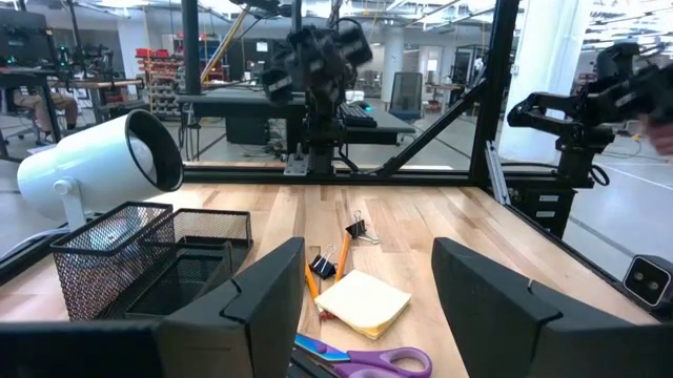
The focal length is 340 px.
i need the depth for the black organizer at column 148, row 256
Use m. Round it. Leave out the unit.
0.38
In a straight line, how far is the pencil at column 347, row 237 from the fingertips? Use m. Round it. Leave out the unit.
0.40
How far left/right must the TCP travel to sit in line with the black organizer at column 148, row 256? Use m. Round it. Leave out the unit. Use signs: + is left.
+0.22
